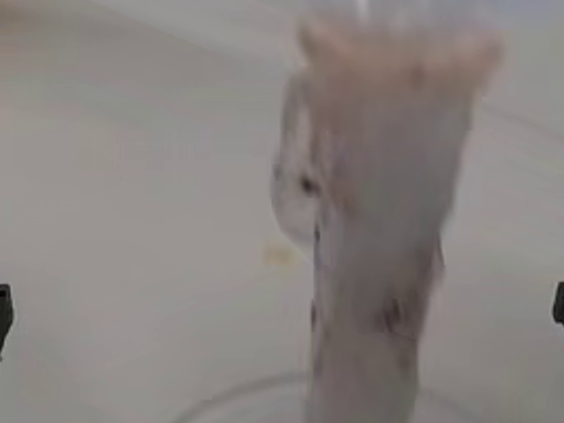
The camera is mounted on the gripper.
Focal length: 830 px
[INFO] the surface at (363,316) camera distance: 3.4 inches
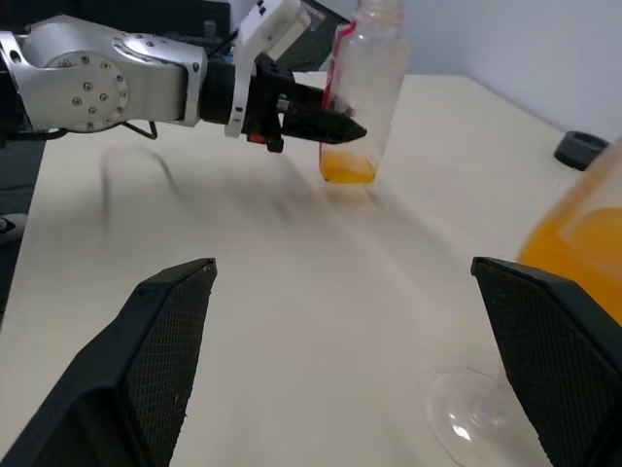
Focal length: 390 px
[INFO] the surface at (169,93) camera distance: 11.7 inches
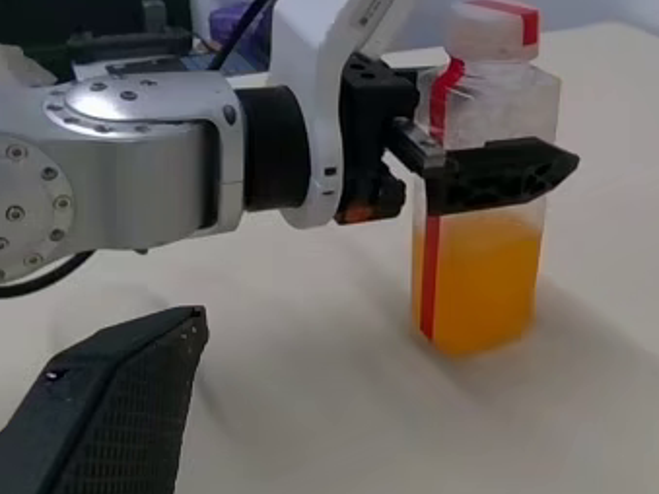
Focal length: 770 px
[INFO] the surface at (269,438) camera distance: 12.7 inches
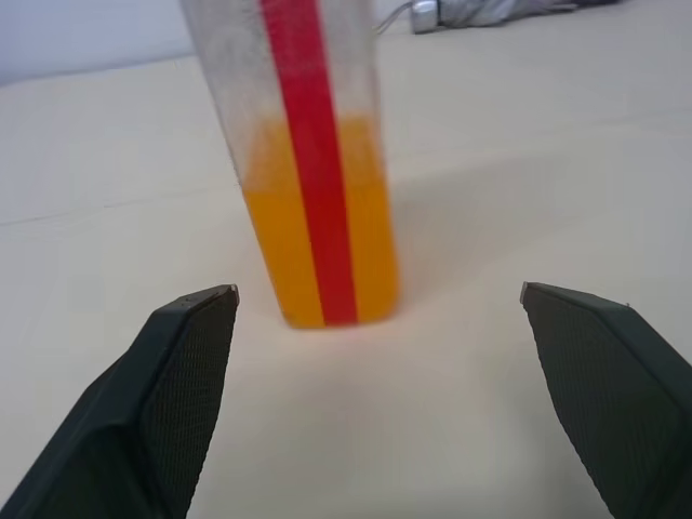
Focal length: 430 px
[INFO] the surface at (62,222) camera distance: 9.6 inches
